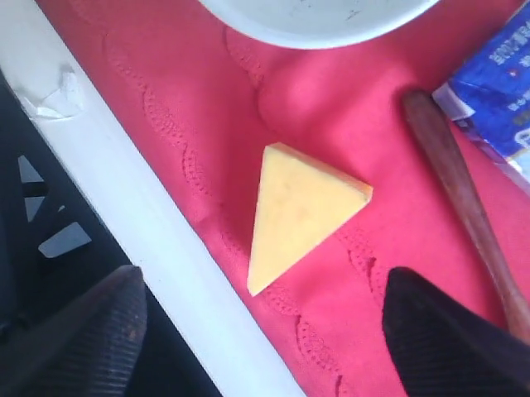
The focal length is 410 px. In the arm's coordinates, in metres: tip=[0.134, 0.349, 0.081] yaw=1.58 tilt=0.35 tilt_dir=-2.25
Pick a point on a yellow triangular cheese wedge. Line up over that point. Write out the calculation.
Yellow triangular cheese wedge: pixel (306, 198)
Spot straight below the gripper: (301, 242)
Gap right in the picture ≈ 0.001 m
Gap up in the picture ≈ 0.019 m
Picture right, in the arm's axes = (cos(yaw), sin(yaw)) = (cos(1.58), sin(1.58)) = (-0.009, 1.000)
Picture up, in the arm's axes = (-sin(yaw), cos(yaw)) = (-1.000, -0.009)
Move = gap right * picture right + gap up * picture up = 0.001 * (-0.009, 1.000) + 0.019 * (-1.000, -0.009) = (-0.019, 0.001) m
Goal = tip + move = (0.134, 0.349) + (-0.019, 0.001) = (0.115, 0.350) m
Distance to move = sqrt((-0.019)^2 + 0.001^2) = 0.019 m
Lined up before the move (within 0.02 m)? 0.019 < 0.02, so yes
